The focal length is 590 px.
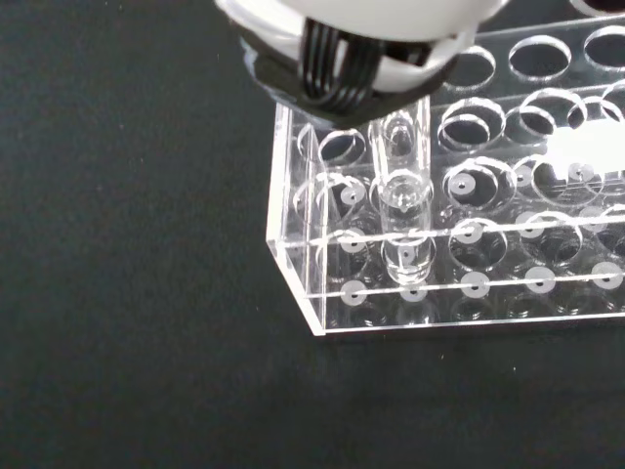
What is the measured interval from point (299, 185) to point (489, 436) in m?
0.110

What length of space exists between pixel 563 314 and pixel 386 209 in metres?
0.090

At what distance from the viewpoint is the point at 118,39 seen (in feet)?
1.193

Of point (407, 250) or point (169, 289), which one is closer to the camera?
point (407, 250)

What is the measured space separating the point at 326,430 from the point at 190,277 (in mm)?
92

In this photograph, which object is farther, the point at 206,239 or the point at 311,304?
the point at 206,239

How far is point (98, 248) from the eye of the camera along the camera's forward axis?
285mm

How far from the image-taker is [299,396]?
230 mm

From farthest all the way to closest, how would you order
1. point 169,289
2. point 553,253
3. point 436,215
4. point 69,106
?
point 69,106, point 169,289, point 553,253, point 436,215

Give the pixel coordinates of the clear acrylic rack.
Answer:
[460, 244]

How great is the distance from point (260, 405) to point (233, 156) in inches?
4.99

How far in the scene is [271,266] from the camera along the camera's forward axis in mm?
262

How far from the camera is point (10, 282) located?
0.932 feet

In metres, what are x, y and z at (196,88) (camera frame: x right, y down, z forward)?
(-0.065, -0.081, 0.329)

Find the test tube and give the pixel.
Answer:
[404, 200]

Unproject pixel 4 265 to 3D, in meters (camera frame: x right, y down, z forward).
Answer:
(-0.150, 0.014, 0.290)

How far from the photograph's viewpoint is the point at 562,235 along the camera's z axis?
0.717 ft

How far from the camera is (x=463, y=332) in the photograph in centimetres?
23.0

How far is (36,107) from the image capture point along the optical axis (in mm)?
345
